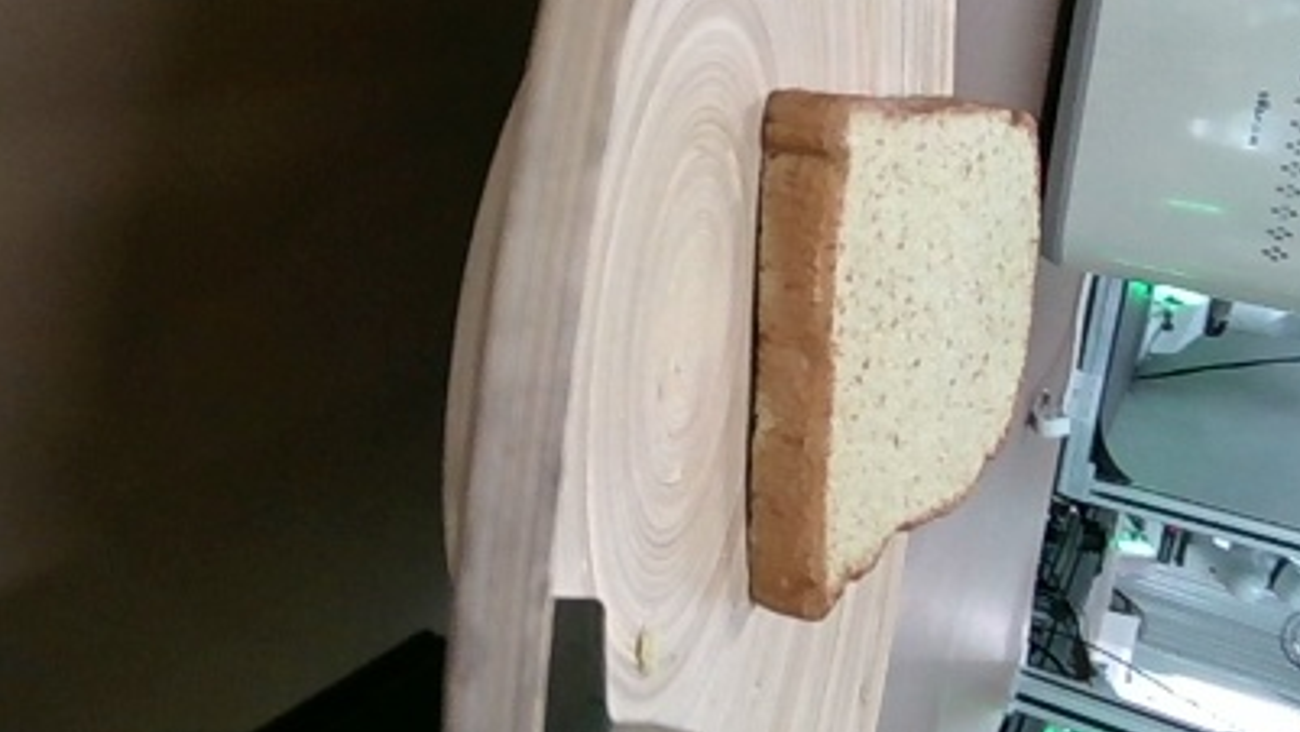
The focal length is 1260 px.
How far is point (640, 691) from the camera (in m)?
0.217
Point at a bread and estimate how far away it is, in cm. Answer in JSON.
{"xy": [899, 202], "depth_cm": 27.8}
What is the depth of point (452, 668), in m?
0.108
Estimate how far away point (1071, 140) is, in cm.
79.2
